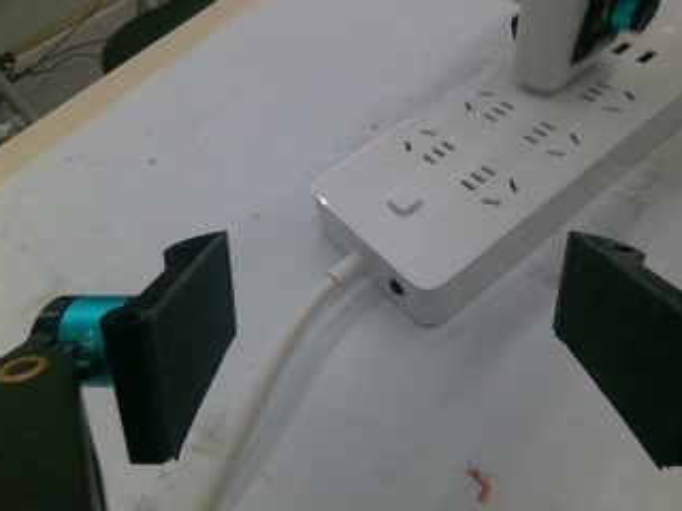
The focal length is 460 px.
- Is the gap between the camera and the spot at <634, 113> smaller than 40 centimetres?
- yes
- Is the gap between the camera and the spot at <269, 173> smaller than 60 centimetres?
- yes
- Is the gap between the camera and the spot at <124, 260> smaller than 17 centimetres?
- no
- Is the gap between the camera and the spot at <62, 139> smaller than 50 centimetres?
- yes
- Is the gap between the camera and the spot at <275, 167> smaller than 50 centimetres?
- yes
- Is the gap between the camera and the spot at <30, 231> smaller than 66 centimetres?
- yes
